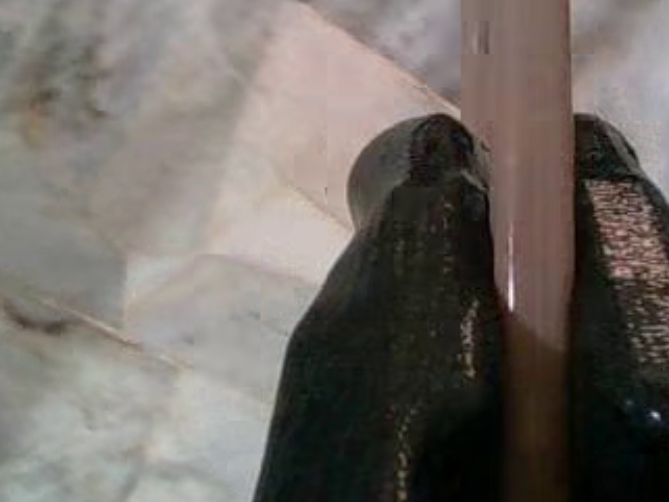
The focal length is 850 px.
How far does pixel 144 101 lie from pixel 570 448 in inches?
40.99

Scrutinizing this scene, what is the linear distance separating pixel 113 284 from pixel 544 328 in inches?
35.64

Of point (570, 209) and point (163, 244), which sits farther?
point (163, 244)

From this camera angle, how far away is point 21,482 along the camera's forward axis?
861 mm

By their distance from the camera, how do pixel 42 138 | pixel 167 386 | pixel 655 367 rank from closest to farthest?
1. pixel 655 367
2. pixel 167 386
3. pixel 42 138

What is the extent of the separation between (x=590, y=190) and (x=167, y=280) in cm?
88.0

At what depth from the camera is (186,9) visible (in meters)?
1.13

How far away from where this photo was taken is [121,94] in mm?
1064

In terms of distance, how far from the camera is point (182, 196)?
0.98m

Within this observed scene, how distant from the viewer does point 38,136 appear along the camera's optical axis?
1.05m

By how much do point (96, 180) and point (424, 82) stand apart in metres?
0.39

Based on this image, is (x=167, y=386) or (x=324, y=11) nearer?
(x=167, y=386)

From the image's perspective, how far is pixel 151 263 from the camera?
3.089 feet

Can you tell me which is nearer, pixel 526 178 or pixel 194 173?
pixel 526 178

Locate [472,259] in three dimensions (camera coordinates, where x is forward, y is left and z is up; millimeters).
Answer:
(66, -11, -1)

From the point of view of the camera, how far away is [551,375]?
0.06m

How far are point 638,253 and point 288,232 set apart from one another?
87.4cm

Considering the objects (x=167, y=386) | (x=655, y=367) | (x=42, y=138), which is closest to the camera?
(x=655, y=367)

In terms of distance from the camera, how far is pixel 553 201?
0.07m

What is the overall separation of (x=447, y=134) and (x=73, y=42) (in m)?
1.13

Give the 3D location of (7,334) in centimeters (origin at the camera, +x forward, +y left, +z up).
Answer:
(93.0, 32.7, -8.0)

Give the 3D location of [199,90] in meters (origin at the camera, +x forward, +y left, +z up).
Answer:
(1.053, 0.164, 0.198)

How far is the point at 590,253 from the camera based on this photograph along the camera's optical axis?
0.214 feet
